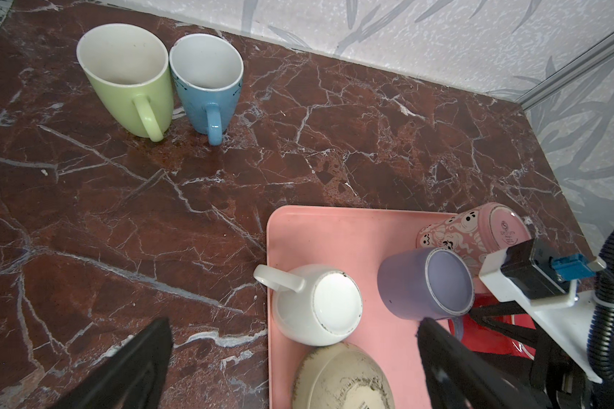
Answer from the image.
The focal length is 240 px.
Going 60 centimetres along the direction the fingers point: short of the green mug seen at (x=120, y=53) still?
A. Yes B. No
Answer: B
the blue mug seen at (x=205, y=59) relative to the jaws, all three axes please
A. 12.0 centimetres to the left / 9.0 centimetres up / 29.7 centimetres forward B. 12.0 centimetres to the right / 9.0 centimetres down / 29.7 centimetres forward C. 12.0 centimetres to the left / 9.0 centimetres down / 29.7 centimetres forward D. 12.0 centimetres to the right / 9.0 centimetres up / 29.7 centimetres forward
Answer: A
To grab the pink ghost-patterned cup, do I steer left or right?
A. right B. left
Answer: A
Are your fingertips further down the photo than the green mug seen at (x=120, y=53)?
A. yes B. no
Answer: A
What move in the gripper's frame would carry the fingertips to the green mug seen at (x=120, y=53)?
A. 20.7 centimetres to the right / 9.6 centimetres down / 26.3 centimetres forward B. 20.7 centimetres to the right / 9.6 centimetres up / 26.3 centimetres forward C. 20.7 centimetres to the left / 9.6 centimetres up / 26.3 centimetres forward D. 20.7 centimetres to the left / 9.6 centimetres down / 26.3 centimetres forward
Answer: C
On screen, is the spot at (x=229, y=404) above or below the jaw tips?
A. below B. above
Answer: A
